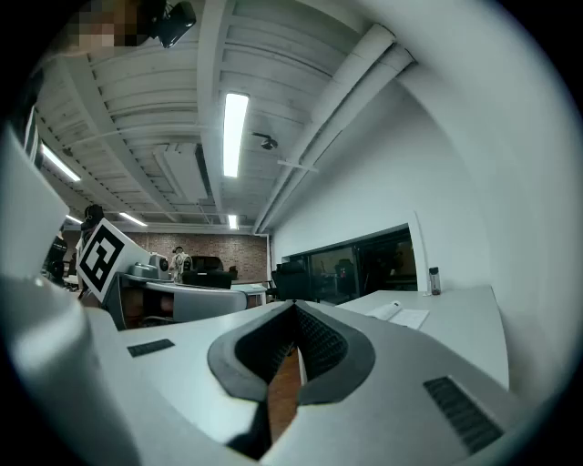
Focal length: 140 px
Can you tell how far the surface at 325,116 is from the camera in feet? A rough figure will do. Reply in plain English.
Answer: Looking through the camera, the surface at 325,116 is about 3 ft away.
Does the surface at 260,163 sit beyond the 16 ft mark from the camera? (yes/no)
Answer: No.
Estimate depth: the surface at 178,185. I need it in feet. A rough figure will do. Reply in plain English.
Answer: Measured from the camera, the surface at 178,185 is 7 ft away.
